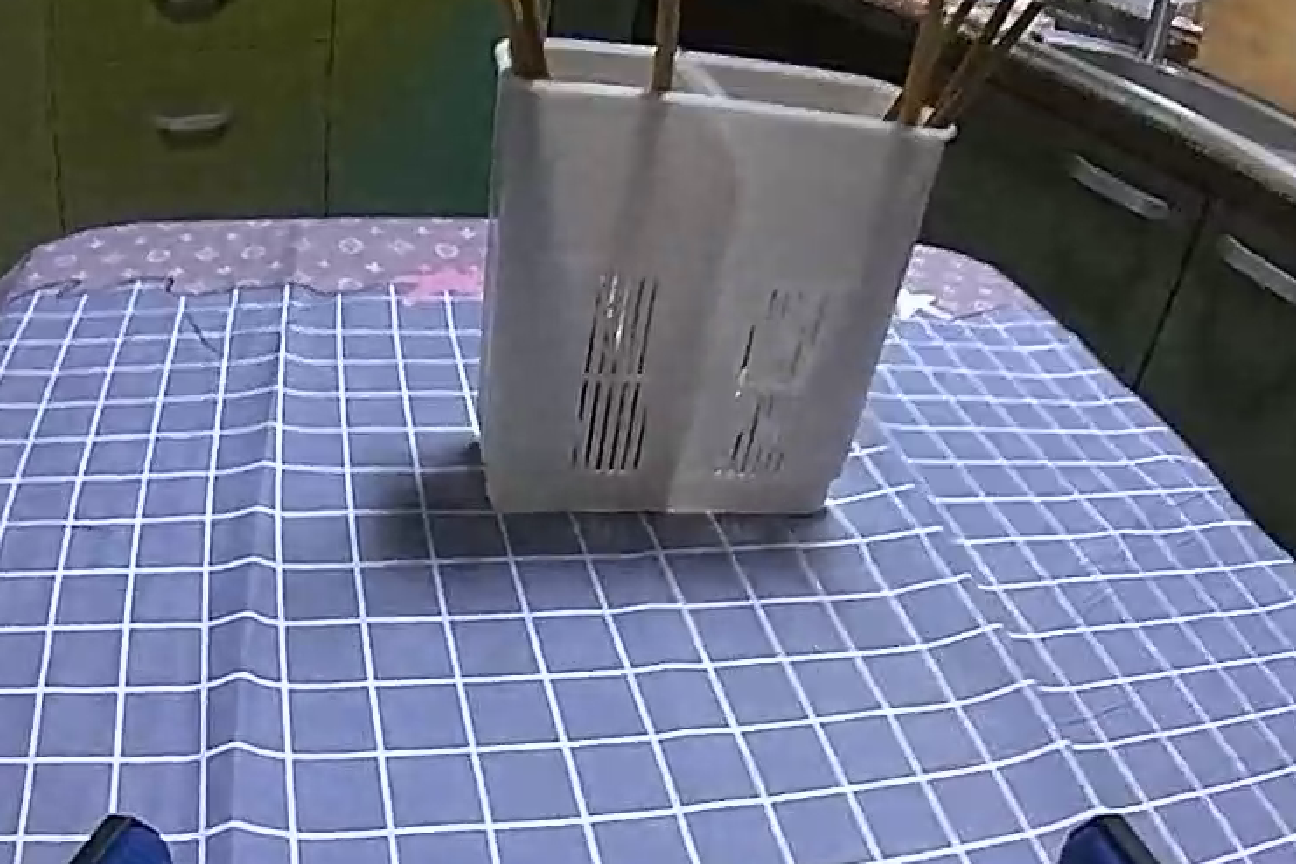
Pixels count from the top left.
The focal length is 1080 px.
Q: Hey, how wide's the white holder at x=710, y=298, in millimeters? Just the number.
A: 139
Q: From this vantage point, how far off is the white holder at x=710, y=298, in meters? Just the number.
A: 0.344
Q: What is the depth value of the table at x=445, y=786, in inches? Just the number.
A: 11.4
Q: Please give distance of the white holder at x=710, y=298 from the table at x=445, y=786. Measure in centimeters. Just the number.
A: 17.4
